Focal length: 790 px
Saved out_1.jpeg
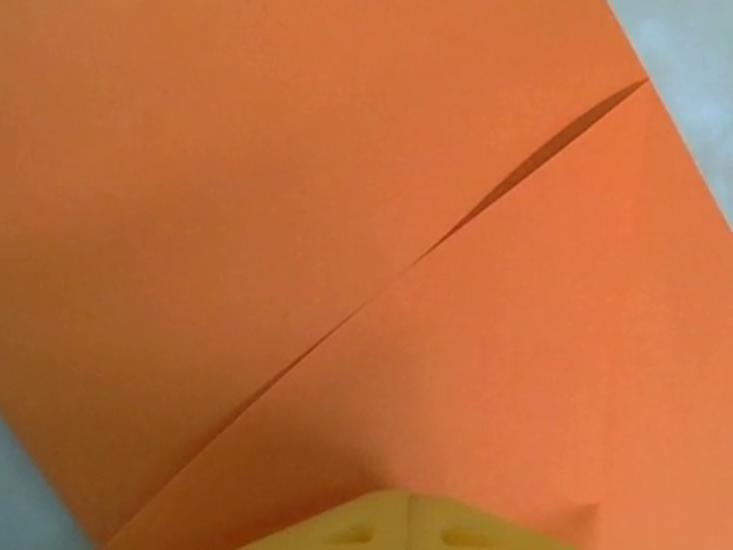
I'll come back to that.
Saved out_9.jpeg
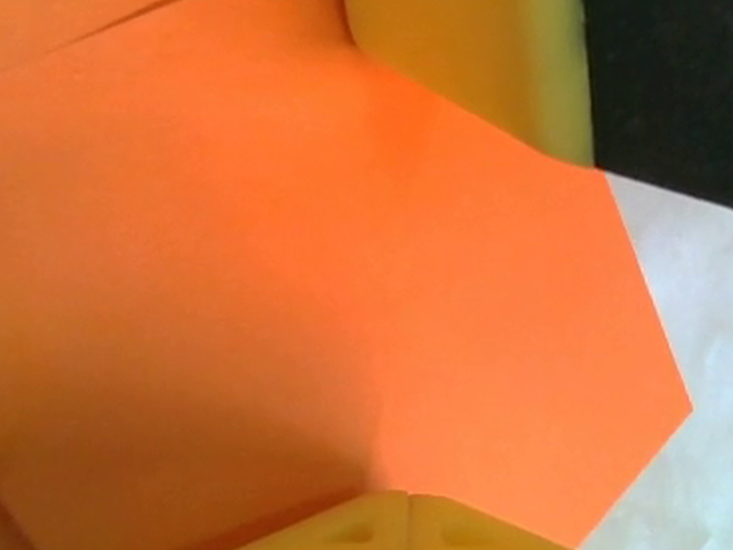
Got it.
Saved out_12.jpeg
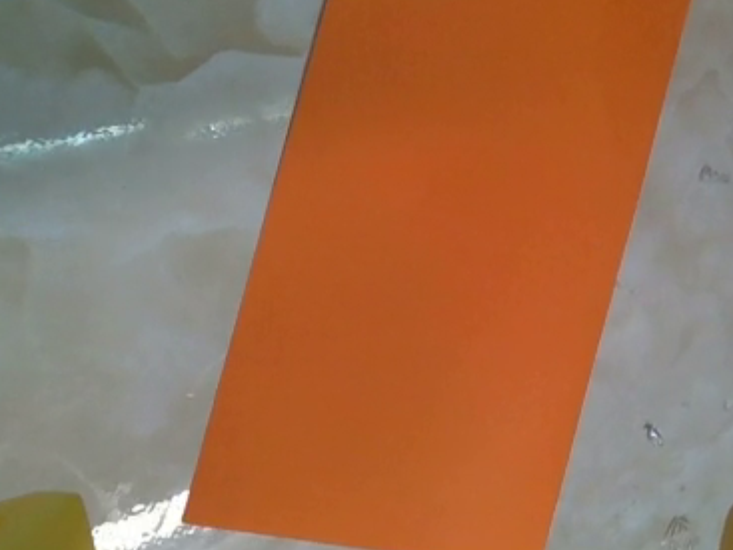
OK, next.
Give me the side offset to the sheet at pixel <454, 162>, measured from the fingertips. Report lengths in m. Right: 0.011 metres
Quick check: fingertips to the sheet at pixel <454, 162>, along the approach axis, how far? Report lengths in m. 0.106 metres
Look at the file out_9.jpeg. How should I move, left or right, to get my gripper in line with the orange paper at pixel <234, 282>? Left
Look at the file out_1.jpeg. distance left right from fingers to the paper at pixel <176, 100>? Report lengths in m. Left: 0.026 metres
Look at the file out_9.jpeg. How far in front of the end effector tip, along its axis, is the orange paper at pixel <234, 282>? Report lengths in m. 0.007 metres
